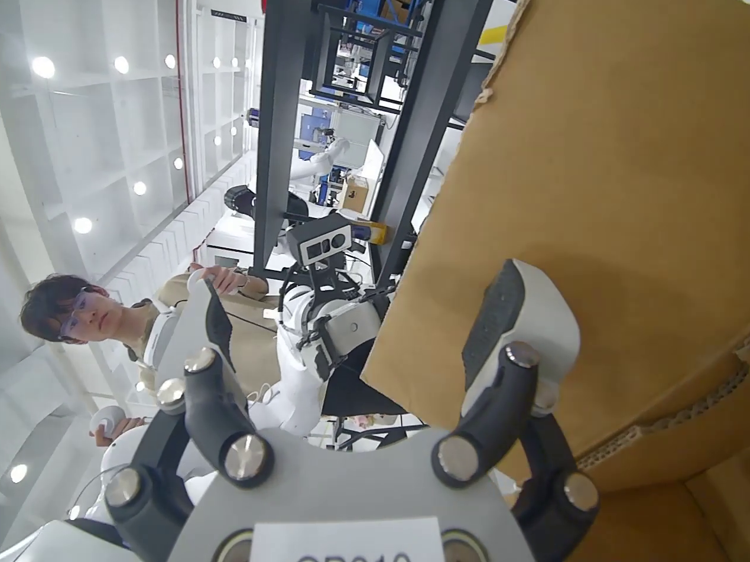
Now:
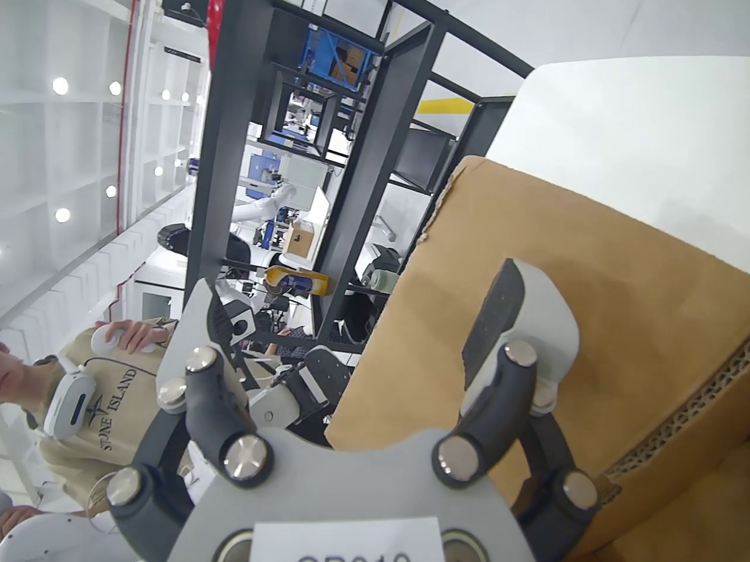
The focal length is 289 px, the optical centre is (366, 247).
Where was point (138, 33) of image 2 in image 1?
[184, 1]
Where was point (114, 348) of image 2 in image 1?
hidden
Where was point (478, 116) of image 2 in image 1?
hidden
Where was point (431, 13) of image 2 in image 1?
out of view
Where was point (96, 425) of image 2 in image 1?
hidden
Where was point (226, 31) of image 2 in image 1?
out of view
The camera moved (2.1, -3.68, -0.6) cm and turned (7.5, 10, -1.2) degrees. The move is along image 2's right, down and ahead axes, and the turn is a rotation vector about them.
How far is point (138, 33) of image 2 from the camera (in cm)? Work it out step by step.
Match in image 1: (184, 1)
Lens distortion: too large to triangulate
Estimated depth ≈ 347.3 cm
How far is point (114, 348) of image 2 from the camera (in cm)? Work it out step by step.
Match in image 1: hidden, so can't triangulate
Estimated depth ≈ 74.5 cm
